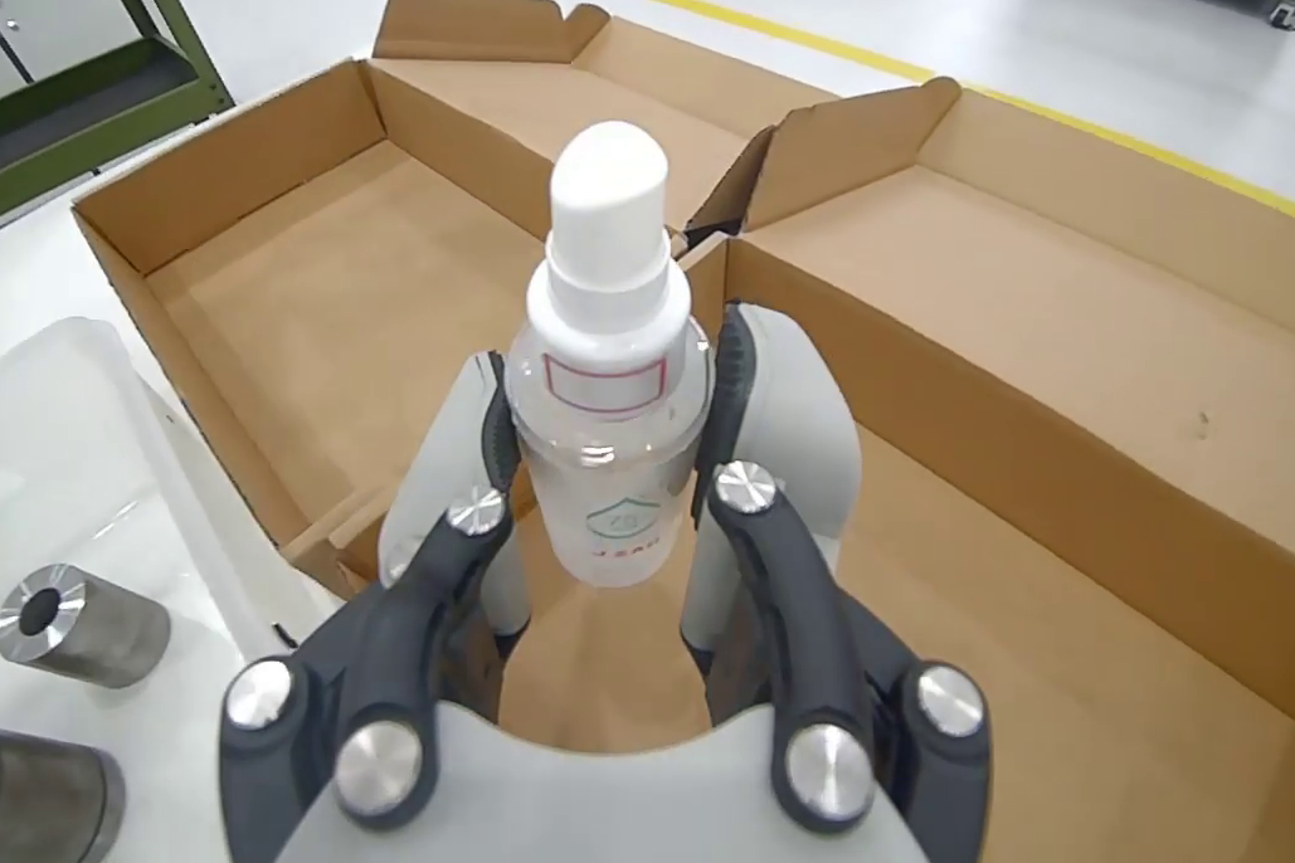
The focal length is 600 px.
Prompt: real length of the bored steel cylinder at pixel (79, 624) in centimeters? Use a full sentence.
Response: The span of the bored steel cylinder at pixel (79, 624) along its longest direction is 6.2 cm.

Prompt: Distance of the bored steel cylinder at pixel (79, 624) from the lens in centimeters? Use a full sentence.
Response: The z-distance from the camera to the bored steel cylinder at pixel (79, 624) is 21.3 cm.

